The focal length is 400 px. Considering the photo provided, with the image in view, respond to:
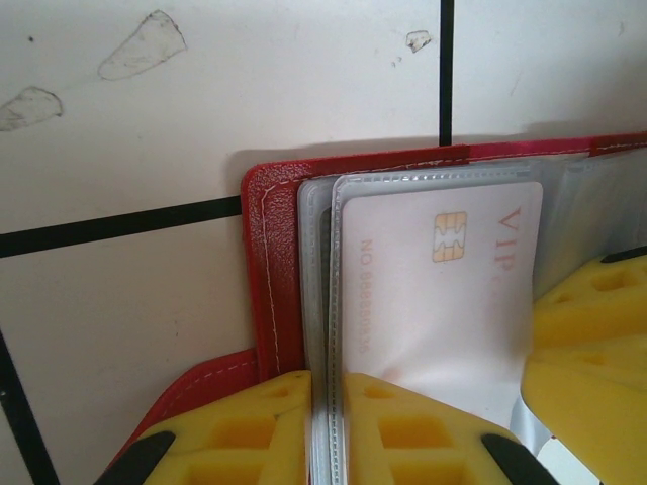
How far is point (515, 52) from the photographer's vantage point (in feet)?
0.33

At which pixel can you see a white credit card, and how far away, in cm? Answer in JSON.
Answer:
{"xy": [435, 293], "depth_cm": 9.3}

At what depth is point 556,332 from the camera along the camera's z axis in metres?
0.11

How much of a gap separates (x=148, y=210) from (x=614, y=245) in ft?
0.44

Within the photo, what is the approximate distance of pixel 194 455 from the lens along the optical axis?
0.190 ft

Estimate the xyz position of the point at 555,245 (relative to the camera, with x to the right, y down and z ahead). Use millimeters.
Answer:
(65, 0, 111)

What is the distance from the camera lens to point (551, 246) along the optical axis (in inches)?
4.34

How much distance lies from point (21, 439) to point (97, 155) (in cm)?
5.6

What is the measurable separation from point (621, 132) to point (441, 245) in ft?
0.28

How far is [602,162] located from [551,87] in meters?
0.03

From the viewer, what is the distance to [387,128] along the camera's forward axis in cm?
9.1

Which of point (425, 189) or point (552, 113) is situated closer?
point (425, 189)

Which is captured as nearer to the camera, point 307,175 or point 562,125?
point 307,175

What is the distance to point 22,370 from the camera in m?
0.07

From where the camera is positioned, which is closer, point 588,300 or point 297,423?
point 297,423

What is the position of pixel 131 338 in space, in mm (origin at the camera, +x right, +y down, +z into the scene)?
(-38, 19, 79)

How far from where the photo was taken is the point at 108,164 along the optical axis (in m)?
0.07

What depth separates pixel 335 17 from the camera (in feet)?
0.26
